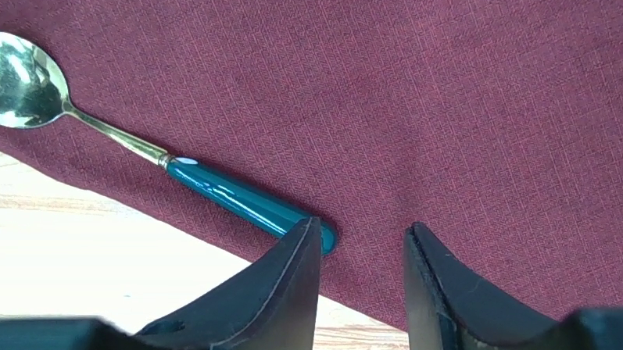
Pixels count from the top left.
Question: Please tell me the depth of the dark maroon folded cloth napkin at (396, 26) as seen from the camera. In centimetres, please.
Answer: 21.3

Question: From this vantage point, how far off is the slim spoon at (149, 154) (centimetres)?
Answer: 23.9

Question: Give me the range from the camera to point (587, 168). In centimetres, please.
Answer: 21.3

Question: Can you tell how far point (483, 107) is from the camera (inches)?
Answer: 8.4

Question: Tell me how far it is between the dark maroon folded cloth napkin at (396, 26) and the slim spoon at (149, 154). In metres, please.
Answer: 0.126

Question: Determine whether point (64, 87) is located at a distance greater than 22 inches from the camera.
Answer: No

